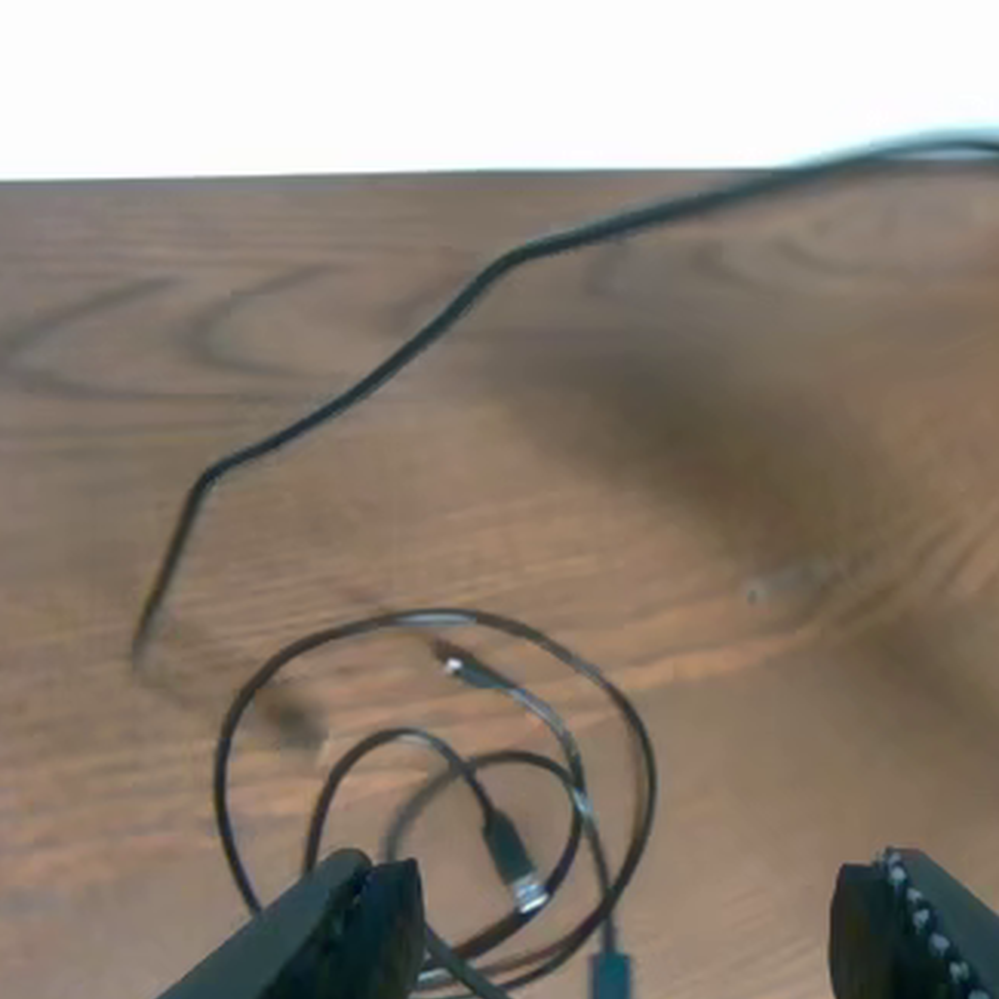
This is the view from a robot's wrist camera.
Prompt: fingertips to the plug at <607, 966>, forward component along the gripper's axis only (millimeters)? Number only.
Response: 263

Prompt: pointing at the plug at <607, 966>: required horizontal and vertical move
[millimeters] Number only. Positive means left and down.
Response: +11, +306

